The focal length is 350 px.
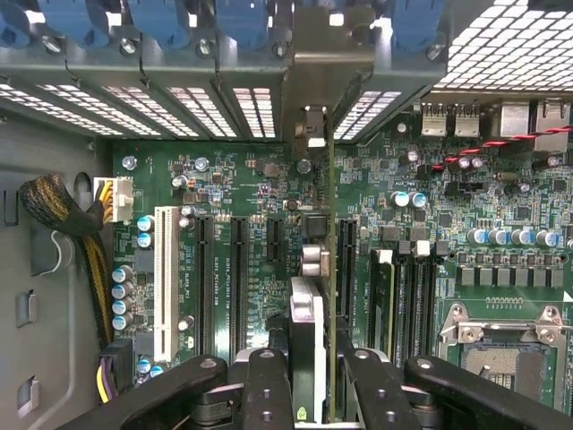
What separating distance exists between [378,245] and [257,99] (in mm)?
119

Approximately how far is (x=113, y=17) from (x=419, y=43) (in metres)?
0.08

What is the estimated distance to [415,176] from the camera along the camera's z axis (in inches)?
8.02

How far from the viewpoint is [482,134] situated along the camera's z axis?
0.19 meters

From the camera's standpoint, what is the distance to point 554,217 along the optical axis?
0.672 ft

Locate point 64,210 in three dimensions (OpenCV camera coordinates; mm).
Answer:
(-87, -3, 139)

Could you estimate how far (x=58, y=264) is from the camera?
0.16 meters

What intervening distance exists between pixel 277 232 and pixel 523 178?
147 mm

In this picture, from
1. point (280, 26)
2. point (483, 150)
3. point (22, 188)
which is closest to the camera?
point (280, 26)

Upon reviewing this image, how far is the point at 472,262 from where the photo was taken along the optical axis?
0.20 m

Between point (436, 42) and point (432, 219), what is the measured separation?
0.13 meters

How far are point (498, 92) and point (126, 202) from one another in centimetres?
19.7

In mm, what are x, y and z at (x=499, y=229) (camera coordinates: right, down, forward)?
(124, 6, 202)

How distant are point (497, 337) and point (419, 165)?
0.366 ft

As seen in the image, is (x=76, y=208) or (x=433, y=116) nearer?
(x=76, y=208)

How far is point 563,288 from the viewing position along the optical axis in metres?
0.21

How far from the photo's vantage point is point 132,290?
0.20 m

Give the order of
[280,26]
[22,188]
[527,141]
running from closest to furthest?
[280,26] < [22,188] < [527,141]

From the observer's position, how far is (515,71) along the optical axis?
0.472 ft

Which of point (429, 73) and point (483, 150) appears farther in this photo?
point (483, 150)

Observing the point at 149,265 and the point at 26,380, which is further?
the point at 149,265

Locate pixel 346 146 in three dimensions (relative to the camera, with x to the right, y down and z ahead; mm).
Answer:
(35, -42, 203)

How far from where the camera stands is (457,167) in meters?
0.20
